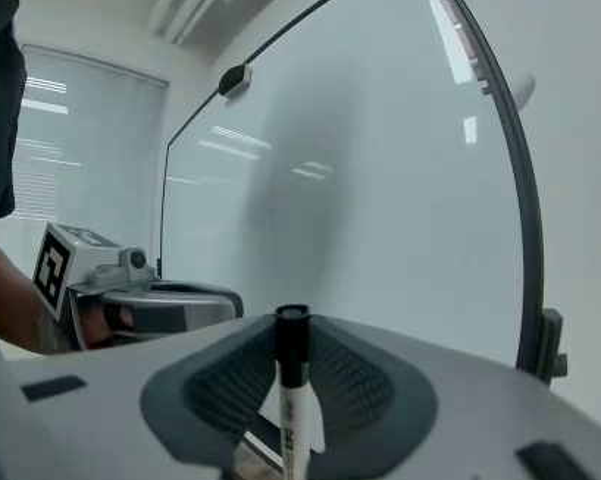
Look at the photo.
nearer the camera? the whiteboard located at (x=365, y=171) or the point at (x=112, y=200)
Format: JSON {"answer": "whiteboard located at (x=365, y=171)"}
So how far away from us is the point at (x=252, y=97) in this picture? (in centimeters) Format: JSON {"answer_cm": 46.2}
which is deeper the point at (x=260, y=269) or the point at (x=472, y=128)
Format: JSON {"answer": "point at (x=260, y=269)"}
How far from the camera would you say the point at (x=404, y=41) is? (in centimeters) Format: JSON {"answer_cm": 22.5}
